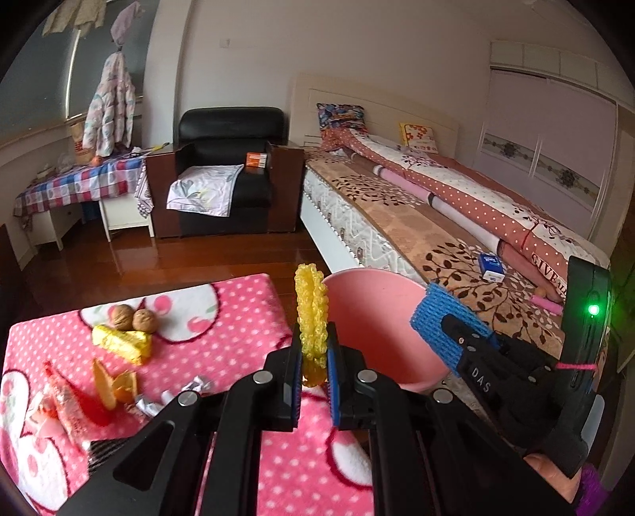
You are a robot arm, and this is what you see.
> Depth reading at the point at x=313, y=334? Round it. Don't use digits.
Ten centimetres
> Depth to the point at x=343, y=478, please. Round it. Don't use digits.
Seventeen centimetres
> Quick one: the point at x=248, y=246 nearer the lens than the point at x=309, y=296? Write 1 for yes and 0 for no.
0
